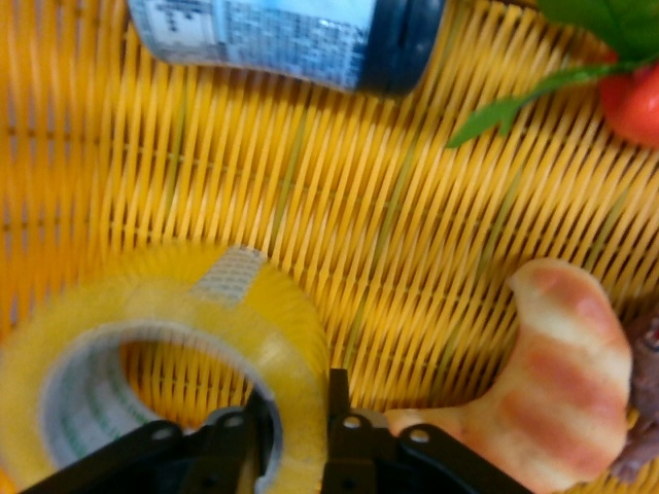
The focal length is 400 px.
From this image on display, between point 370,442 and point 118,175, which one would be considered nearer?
point 370,442

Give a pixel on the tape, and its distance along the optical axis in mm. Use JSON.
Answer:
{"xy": [279, 320], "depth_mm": 128}

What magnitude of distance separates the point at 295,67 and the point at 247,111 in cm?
4.5

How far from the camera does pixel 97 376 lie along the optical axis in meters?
0.164

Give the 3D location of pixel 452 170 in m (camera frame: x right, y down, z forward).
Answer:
(0.046, -0.030, 0.153)

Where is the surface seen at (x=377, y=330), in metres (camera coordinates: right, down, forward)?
(0.020, 0.036, 0.175)

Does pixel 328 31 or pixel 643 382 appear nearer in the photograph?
pixel 328 31

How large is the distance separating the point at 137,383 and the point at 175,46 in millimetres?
154

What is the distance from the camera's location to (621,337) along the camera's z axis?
14.7 centimetres

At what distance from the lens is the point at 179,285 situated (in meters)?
0.121

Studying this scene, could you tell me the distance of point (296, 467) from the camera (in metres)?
0.133

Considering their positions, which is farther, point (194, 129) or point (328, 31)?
point (194, 129)

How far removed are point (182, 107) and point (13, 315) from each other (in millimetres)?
97

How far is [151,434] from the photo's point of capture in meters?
0.109

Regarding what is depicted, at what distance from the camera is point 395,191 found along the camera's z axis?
0.509 ft

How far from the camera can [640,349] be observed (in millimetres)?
149

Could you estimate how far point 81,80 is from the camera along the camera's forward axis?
137 millimetres

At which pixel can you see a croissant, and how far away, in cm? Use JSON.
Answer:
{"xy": [561, 382], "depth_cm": 15.0}

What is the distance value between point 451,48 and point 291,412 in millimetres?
133
